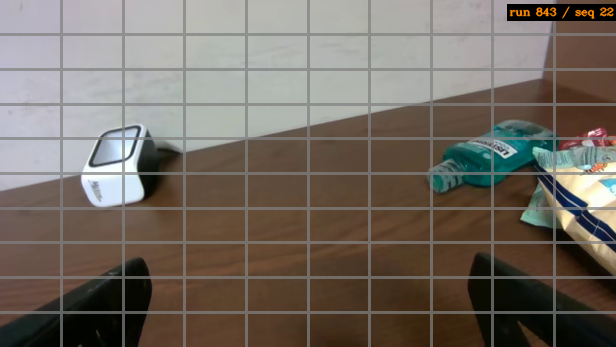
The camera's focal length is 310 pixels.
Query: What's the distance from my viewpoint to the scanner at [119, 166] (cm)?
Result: 45.4 centimetres
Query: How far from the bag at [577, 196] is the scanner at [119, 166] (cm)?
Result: 52.8 centimetres
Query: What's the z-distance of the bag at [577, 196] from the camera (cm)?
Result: 23.9 centimetres
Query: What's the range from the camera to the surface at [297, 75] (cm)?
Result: 55.6 centimetres
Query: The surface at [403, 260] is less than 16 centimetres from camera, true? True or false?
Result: false
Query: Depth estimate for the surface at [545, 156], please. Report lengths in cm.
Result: 35.3 centimetres
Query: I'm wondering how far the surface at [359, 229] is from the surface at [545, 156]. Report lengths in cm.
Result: 23.0 centimetres
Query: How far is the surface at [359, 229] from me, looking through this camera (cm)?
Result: 34.2 centimetres
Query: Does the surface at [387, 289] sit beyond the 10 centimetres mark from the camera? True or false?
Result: true
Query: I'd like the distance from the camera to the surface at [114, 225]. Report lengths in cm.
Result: 43.3 centimetres
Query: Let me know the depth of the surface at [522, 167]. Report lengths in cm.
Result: 37.1 centimetres
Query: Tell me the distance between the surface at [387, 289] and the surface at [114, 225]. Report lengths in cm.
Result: 37.5 centimetres
